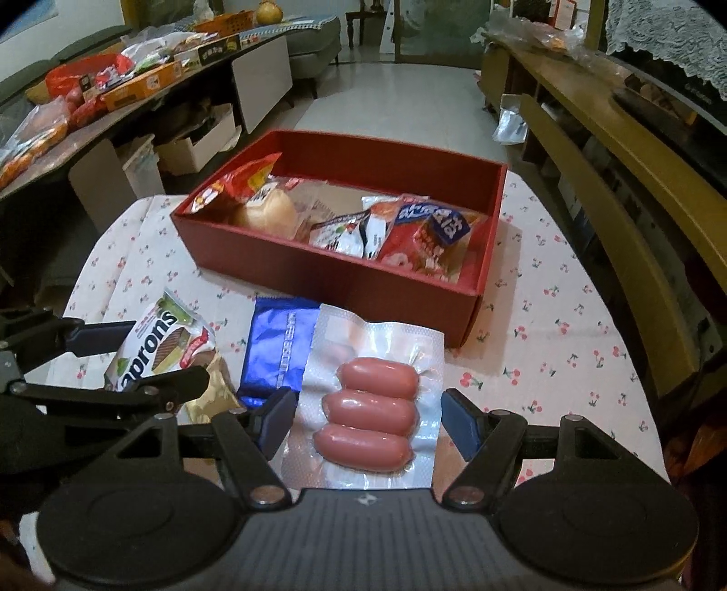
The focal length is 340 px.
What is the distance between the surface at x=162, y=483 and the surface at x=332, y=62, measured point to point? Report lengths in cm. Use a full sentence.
The real-world distance between the surface at x=162, y=483 and the surface at x=332, y=62 is approximately 271.4 centimeters.
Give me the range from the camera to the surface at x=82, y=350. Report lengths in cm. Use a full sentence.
The surface at x=82, y=350 lies at roughly 14.1 centimeters from the camera.
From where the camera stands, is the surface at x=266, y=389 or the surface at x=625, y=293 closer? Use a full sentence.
Of the surface at x=266, y=389 and the surface at x=625, y=293, nearest the camera position is the surface at x=266, y=389.
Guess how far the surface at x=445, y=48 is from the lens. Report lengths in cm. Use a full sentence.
From where the picture was taken, the surface at x=445, y=48 is about 184.1 centimeters away.
